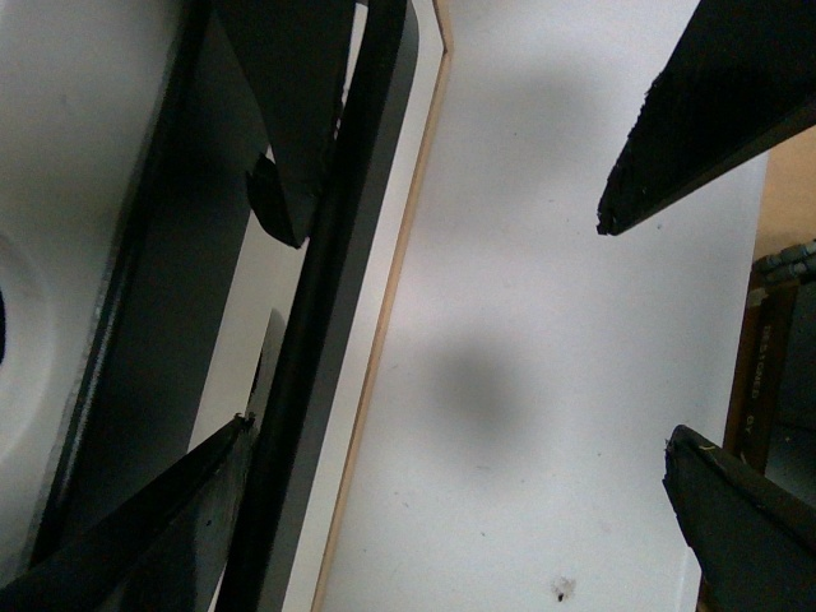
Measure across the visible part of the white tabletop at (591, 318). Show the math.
True span ≈ 15.4 cm
Edge pixels: (398, 287), (737, 343)
Span in the image = √((737 - 398)² + (343 - 287)²) = 344 px
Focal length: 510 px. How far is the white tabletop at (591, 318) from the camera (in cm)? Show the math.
Distance from the camera = focal length · true span / span in the image = 510 · 15.4 / 344 = 22.8 cm
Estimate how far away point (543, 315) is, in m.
0.236
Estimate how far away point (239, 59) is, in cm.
7.2
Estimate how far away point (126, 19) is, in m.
0.080
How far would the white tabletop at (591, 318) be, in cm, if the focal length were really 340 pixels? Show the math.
Distance from the camera = focal length · true span / span in the image = 340 · 15.4 / 344 = 15.2 cm
